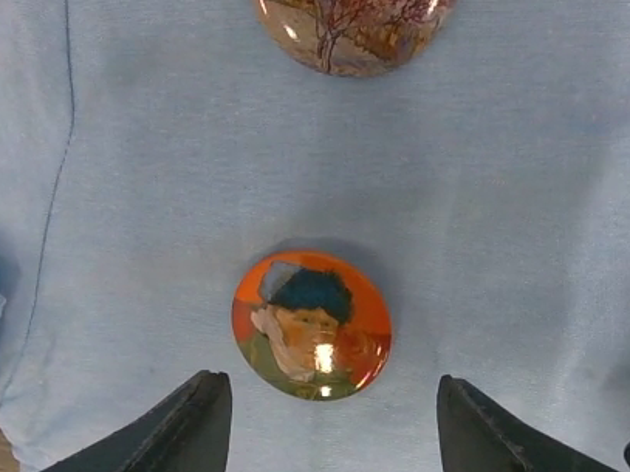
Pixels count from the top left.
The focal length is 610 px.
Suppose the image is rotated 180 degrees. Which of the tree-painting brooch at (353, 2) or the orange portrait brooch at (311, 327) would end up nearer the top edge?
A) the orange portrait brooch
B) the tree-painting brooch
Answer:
A) the orange portrait brooch
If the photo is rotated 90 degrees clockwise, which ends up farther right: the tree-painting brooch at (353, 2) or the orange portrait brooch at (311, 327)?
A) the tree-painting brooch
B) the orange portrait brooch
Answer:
A) the tree-painting brooch
